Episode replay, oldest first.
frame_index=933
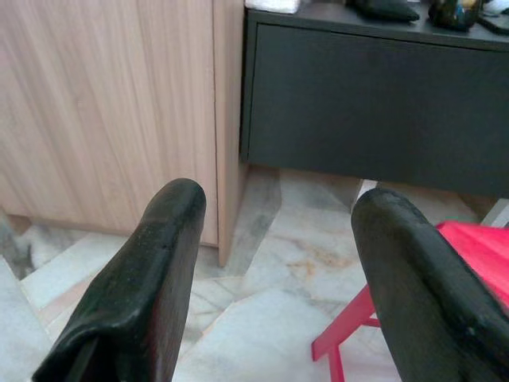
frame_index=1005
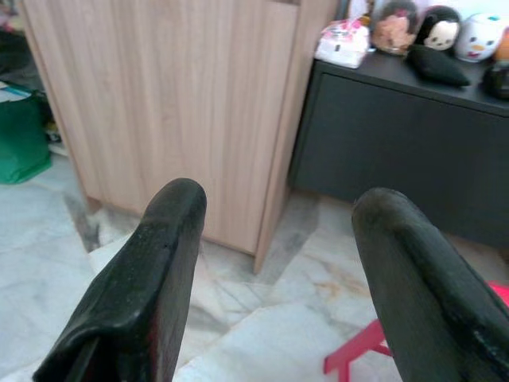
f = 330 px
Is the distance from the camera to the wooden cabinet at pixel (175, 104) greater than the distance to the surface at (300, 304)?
Nope
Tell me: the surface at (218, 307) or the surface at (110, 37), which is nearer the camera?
Should be the surface at (110, 37).
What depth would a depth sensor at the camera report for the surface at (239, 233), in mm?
The depth is 856 mm.
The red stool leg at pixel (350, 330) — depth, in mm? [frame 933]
It's roughly 535 mm from the lens.
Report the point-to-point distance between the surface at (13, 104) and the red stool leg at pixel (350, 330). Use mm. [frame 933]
My estimate is 714 mm.
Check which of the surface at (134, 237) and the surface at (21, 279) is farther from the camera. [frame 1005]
The surface at (21, 279) is the more distant one.
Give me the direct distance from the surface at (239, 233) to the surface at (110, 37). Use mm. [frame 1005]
Just about 527 mm.
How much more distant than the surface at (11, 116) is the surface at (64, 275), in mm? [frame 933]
The surface at (64, 275) is farther by 183 mm.
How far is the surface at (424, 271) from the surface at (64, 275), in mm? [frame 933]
Just about 903 mm.
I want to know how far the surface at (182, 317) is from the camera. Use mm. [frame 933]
The surface at (182, 317) sits about 85 mm away.
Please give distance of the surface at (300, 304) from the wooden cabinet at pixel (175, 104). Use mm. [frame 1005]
Around 610 mm.
